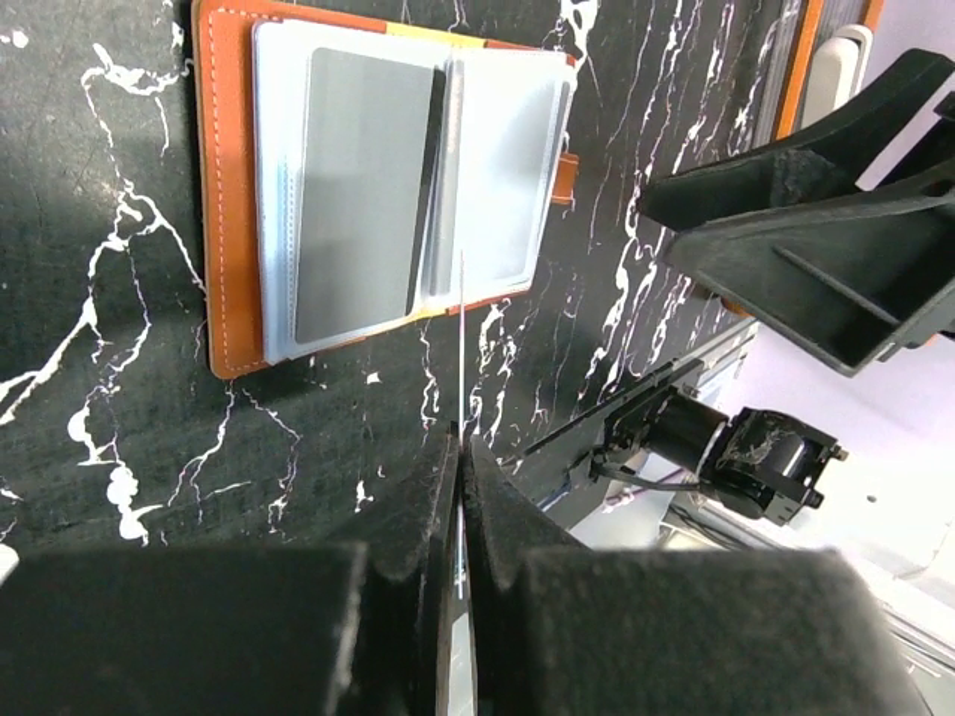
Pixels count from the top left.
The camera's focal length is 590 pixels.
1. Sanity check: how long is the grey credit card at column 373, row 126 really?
Around 85 mm
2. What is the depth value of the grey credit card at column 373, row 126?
Around 172 mm
